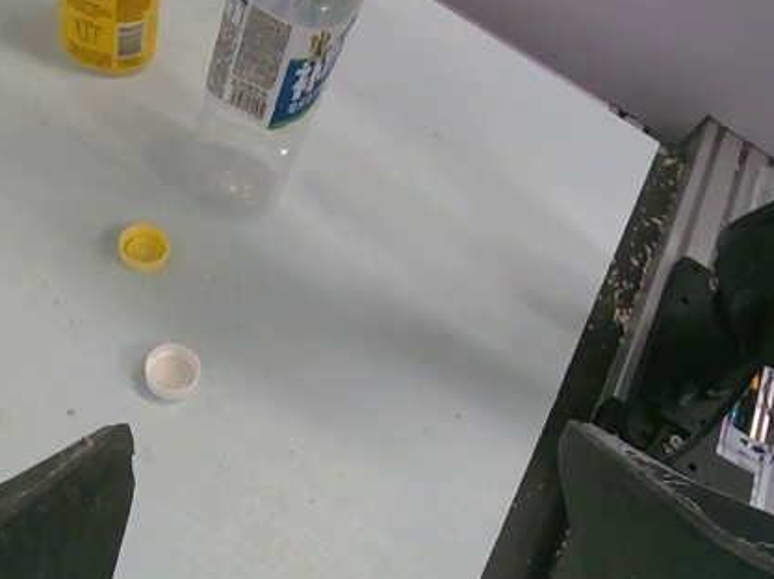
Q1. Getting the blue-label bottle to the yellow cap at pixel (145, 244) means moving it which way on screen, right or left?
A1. left

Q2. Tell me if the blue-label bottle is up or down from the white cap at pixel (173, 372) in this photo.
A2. up

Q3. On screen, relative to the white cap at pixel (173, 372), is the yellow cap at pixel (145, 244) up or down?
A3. up

